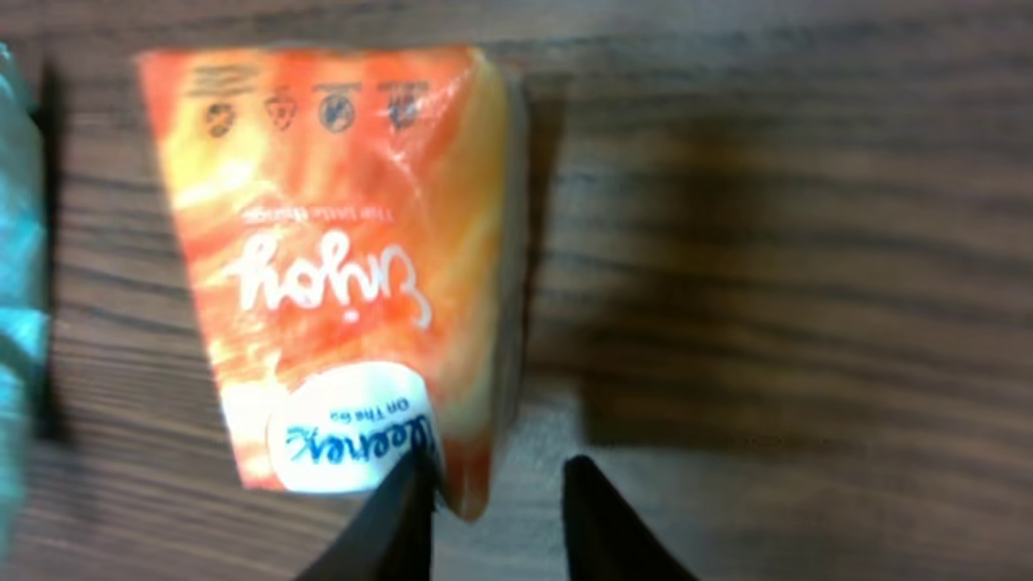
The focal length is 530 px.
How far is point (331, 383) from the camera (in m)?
0.083
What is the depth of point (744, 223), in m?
0.087
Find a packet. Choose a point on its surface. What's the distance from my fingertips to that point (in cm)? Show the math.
Where the fingertips would meet: at (511, 480), depth ≈ 9.5 cm
Packet: at (342, 154), depth ≈ 7.3 cm
Ahead = object depth - fingertip depth = 7.3 - 9.5 = -2.2 cm
Right of the fingertips ≈ -2.3 cm
Down from the fingertips ≈ -5.4 cm
Distance = √(ahead² + right² + down²) = √((-2.2)² + (-2.3)² + (-5.4)²) = 6.3 cm
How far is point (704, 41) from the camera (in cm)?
8.1
